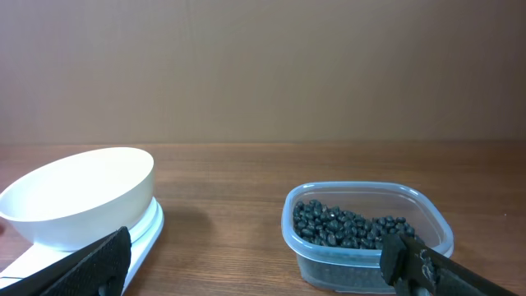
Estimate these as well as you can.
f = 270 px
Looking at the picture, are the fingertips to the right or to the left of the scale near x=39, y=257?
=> Right
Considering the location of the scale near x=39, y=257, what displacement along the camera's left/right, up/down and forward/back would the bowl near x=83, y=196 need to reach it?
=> Left: 19 mm; down: 63 mm; back: 51 mm
